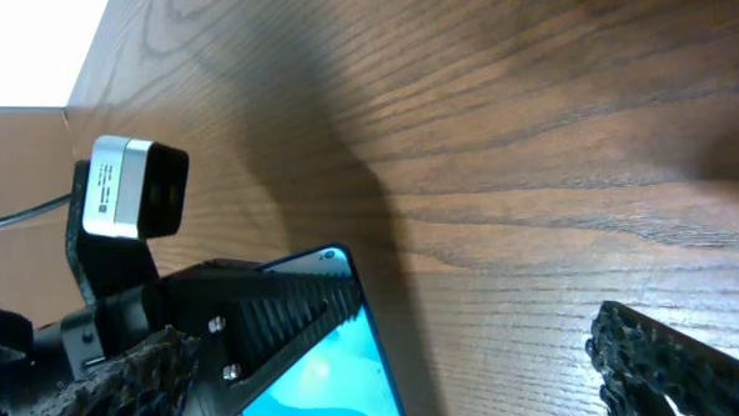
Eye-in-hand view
Depth ordering question: the spot at x=230, y=134 in front of the phone screen at x=342, y=369 relative to the camera? Yes or no?
no

Depth of the spot at x=5, y=103 from the viewer in millimeters?
733 millimeters

Work out how far the spot at x=652, y=257 is from the camera's viewpoint. Give it in millimeters.
131 millimeters

depth from camera for the spot at x=84, y=64
Give it in millimeters.
629 millimeters

Tell me the distance from the viewpoint to the spot at x=323, y=95. Give it in millimeters.
236 millimeters

What's the straight distance from the spot at x=84, y=64 over to the spot at x=230, y=134 in millimeters?
481 millimeters

